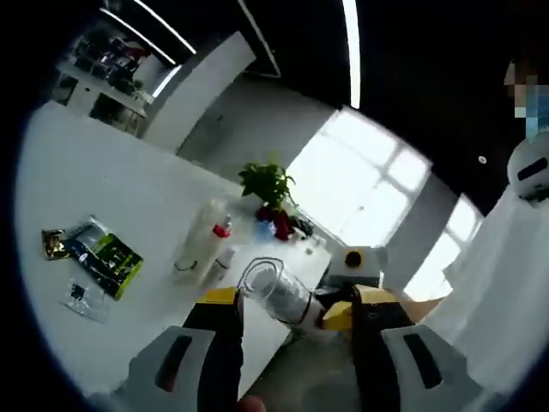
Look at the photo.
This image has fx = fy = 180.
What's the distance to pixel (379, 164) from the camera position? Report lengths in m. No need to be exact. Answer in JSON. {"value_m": 2.27}
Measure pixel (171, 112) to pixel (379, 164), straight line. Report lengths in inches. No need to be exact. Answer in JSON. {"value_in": 120}
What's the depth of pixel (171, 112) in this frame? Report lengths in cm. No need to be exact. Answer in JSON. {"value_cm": 186}
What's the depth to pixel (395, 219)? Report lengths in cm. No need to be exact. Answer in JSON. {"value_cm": 214}
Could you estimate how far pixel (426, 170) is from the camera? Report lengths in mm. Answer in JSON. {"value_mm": 2079}
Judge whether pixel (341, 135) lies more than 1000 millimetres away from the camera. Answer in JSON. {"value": true}
